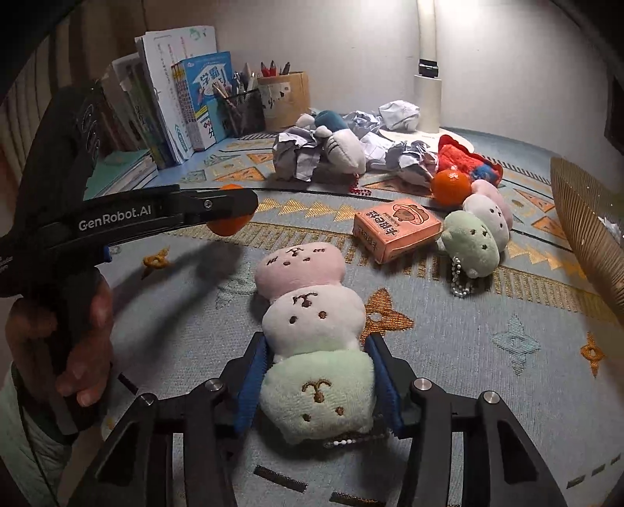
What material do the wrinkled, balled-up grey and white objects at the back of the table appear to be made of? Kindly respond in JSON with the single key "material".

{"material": "paper"}

Ranking the three-ball plush near (x=312, y=332) and the crumpled paper near (x=298, y=156) by distance from the camera, which comes out farther?

The crumpled paper

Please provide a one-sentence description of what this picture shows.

Two black gripper jaws hold a stacked pink, white and green plush toy above a patterned tablecloth, with other plush toys, a small box, crumpled paper, books and a second hand-held gripper nearby.

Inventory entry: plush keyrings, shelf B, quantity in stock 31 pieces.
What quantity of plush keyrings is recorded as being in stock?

31 pieces

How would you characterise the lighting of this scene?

Bright in the centre, with darker edges.

